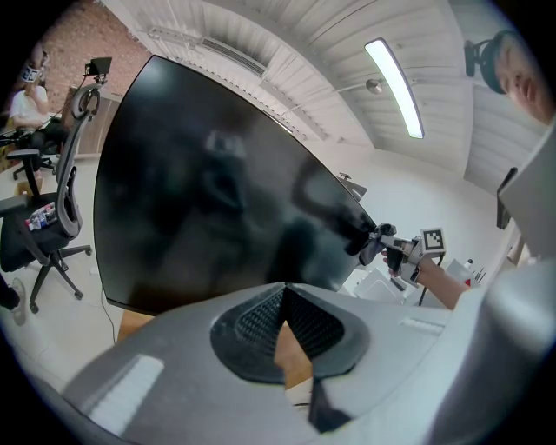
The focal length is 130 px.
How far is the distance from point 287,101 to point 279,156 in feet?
12.571

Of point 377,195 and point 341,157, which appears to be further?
point 341,157

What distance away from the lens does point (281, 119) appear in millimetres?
3986

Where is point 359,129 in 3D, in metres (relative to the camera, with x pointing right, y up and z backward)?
(1.644, 1.873, -2.156)

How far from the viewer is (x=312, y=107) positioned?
2442 mm

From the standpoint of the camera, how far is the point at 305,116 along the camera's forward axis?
296.2 cm

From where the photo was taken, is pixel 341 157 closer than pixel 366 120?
No

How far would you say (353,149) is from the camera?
2.519 m

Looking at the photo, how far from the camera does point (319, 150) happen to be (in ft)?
11.414

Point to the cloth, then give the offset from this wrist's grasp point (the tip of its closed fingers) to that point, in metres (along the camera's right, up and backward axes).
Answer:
[368,255], offset (0.259, -0.051, -0.233)

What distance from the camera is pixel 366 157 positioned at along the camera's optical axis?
217.5cm

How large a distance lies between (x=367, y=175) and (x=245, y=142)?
8.479ft

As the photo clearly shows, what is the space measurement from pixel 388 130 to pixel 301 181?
2.763 m

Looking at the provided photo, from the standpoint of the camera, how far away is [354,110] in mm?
1589

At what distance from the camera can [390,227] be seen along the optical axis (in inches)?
11.95

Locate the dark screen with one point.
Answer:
[208, 201]

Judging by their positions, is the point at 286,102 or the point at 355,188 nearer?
the point at 355,188

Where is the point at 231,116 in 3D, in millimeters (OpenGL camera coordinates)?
(-50, 109, -111)

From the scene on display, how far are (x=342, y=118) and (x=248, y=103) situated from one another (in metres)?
3.200
